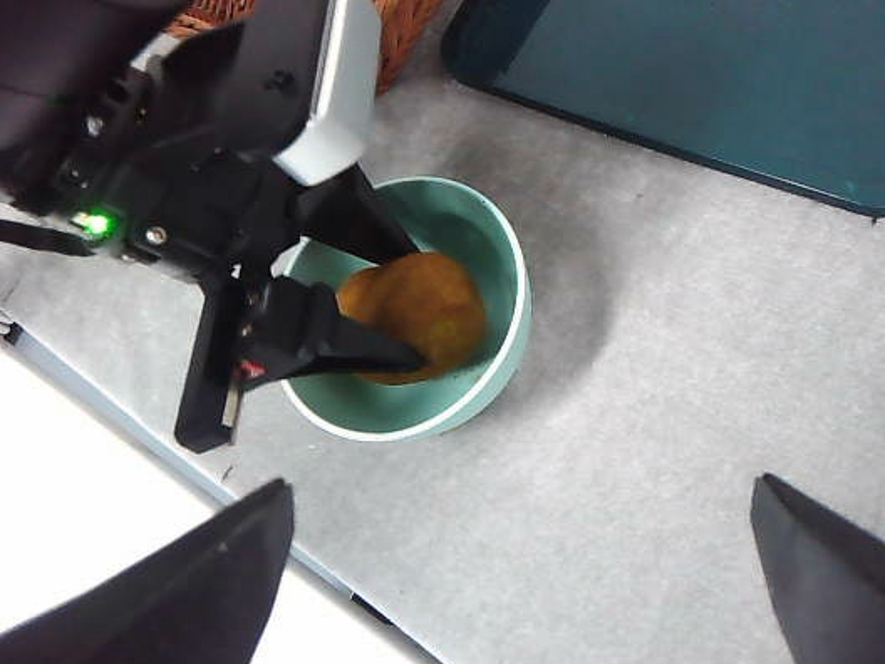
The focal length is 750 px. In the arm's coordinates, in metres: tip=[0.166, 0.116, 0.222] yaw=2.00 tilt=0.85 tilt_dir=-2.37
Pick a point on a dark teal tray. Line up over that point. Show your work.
Dark teal tray: at (763, 39)
Spot straight below the gripper: (705, 593)
Gap right in the image ~ 0.051 m
Gap up in the image ~ 0.249 m
Image right, in the arm's axes = (cos(yaw), sin(yaw)) = (cos(2.00), sin(2.00)) = (-0.416, 0.909)
Image up, in the arm's axes = (-sin(yaw), cos(yaw)) = (-0.909, -0.416)
Move = gap right * image right + gap up * image up = 0.051 * (-0.416, 0.909) + 0.249 * (-0.909, -0.416) = (-0.248, -0.057) m
Goal = tip + move = (0.166, 0.116) + (-0.248, -0.057) = (-0.082, 0.059) m
Distance to move = sqrt((-0.248)**2 + (-0.057)**2) = 0.254 m
Lined up before the move (within 0.02 m)? 0.254 >= 0.02, so no
